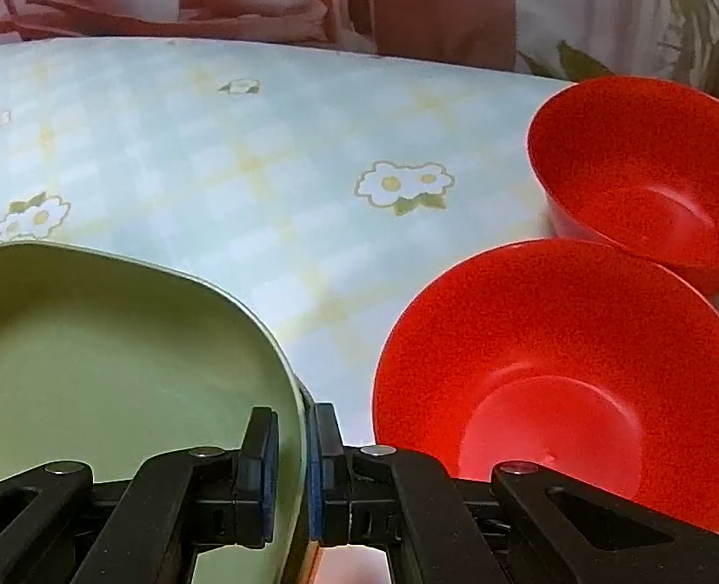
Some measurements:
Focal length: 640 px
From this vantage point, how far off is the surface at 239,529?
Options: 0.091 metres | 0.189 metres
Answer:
0.091 metres
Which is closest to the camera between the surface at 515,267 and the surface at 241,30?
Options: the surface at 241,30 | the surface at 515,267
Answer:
the surface at 515,267
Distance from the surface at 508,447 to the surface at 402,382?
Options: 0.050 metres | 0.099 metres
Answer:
0.050 metres
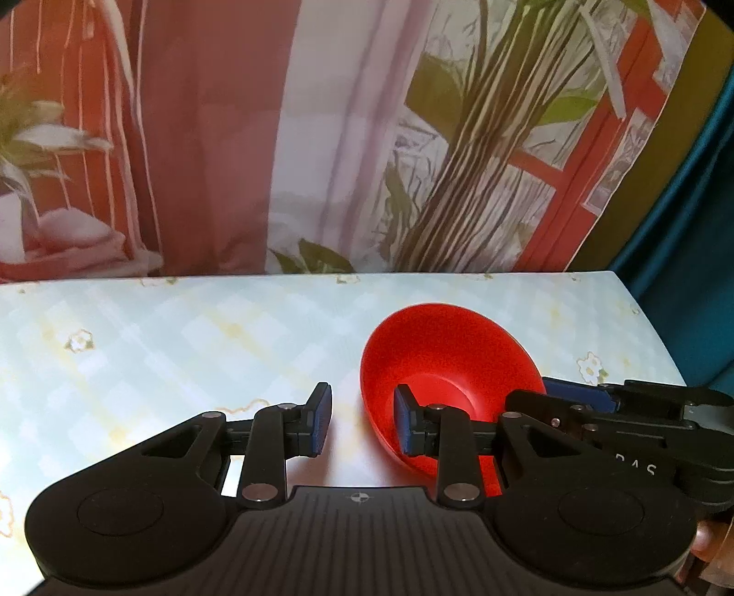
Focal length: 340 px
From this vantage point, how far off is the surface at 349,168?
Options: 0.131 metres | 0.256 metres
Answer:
0.256 metres
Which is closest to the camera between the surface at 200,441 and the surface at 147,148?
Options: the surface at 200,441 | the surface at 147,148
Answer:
the surface at 200,441
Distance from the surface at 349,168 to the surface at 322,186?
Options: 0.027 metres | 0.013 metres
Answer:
0.027 metres
